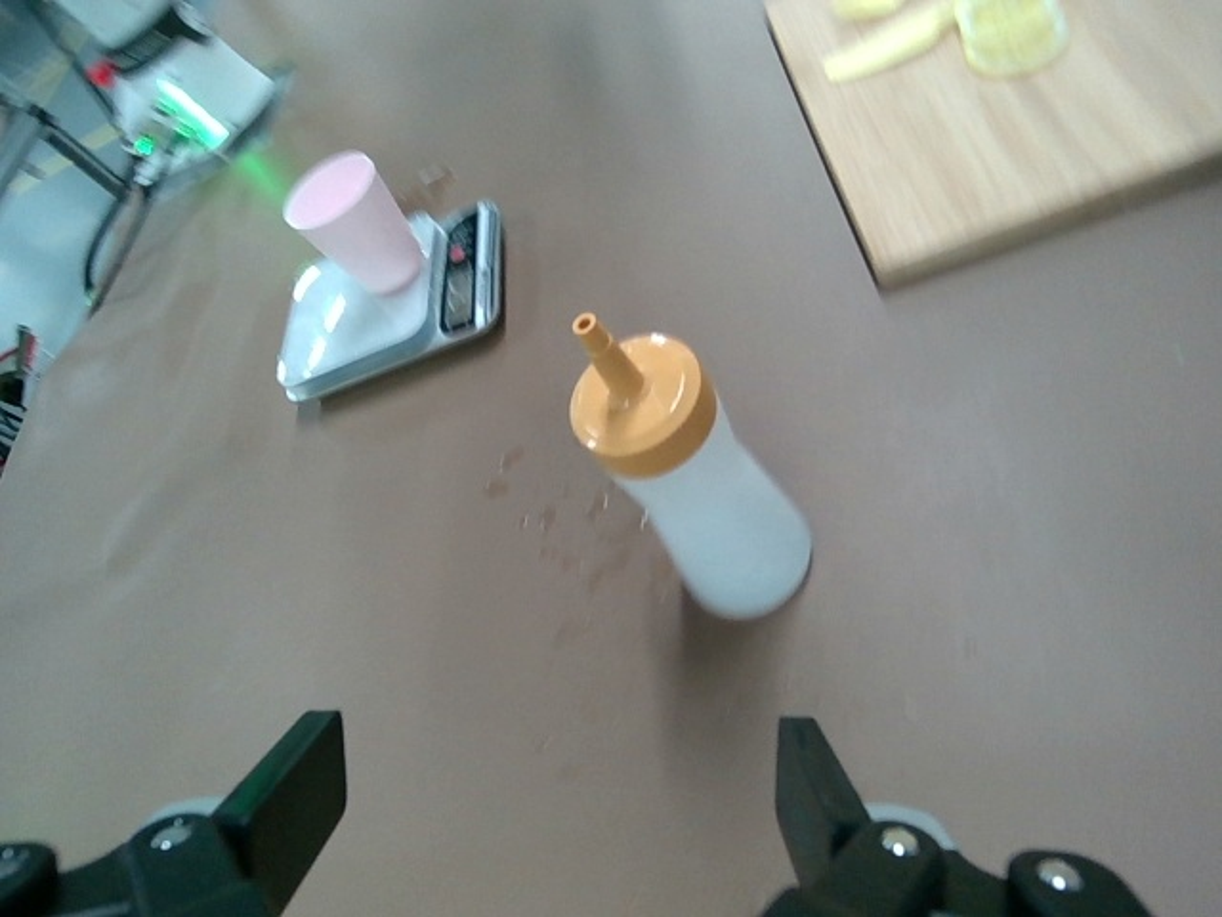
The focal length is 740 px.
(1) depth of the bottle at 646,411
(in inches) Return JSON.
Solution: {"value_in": 10.3}
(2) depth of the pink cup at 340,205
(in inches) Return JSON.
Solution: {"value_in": 20.6}
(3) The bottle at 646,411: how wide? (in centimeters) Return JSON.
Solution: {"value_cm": 4.6}
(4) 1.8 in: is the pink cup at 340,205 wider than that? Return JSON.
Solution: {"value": true}
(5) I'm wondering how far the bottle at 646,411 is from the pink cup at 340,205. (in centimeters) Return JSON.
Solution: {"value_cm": 37.1}
